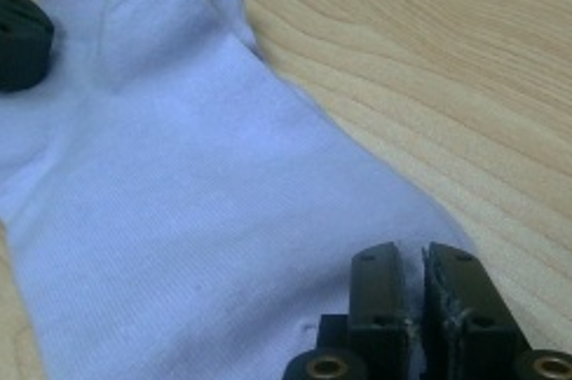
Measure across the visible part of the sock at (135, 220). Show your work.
Actual size ≈ 8.4 cm
Endpoints: (28, 309), (296, 89)
Size in pixels = √((296 − 28)² + (309 − 89)²) = 347 px
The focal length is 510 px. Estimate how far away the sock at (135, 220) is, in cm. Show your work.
Distance = focal length × actual size ÷ size in pixels = 510 × 8.4 ÷ 347 = 12.3 cm
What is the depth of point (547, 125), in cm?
13.7
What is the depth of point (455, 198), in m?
0.129
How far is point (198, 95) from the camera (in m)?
0.141
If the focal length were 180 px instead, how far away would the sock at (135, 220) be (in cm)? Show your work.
Distance = focal length × actual size ÷ size in pixels = 180 × 8.4 ÷ 347 = 4.4 cm
